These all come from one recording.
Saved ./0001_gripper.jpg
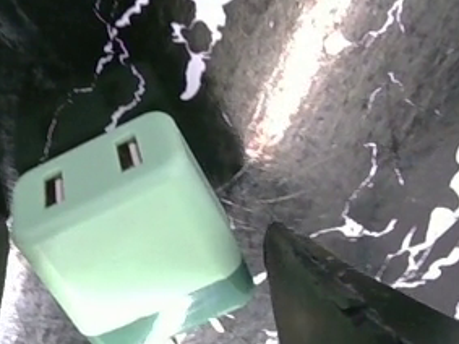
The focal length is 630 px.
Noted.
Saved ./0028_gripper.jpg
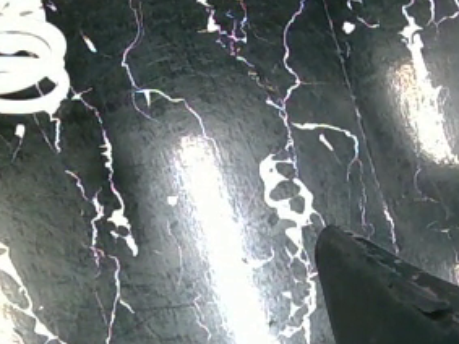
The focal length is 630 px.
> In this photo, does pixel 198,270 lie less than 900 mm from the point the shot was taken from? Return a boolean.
True
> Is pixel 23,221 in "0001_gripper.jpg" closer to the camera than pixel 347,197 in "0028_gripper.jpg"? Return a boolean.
True
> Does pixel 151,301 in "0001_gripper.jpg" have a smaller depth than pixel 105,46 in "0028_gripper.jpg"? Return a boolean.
True
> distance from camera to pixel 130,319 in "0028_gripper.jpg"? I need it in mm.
343 mm
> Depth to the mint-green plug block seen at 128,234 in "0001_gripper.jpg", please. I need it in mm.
127 mm
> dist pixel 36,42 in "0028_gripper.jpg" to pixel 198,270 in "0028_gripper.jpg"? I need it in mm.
149 mm
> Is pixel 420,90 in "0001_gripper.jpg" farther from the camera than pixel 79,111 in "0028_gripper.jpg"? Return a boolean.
False
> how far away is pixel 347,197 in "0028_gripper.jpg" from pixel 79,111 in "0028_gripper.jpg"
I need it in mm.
156 mm
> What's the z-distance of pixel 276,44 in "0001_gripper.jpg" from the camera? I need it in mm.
141 mm
